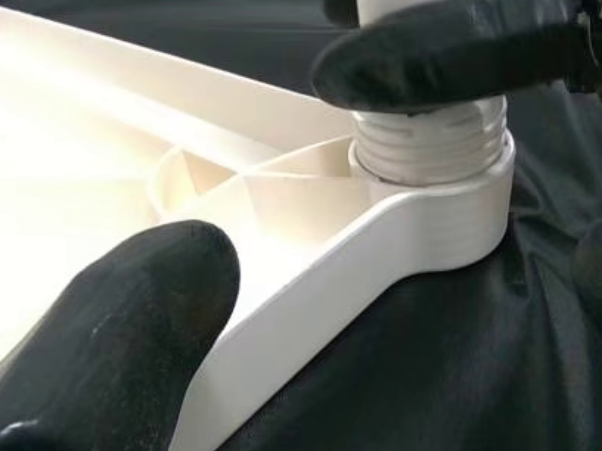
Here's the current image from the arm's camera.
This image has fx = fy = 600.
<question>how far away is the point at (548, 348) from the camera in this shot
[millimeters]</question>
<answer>Approximately 183 millimeters.</answer>
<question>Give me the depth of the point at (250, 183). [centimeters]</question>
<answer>20.4 centimeters.</answer>
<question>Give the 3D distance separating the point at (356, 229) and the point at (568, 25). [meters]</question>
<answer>About 0.079 meters apart.</answer>
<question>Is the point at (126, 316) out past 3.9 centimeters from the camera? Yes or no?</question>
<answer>Yes</answer>
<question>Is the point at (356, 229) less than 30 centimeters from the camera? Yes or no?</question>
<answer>Yes</answer>
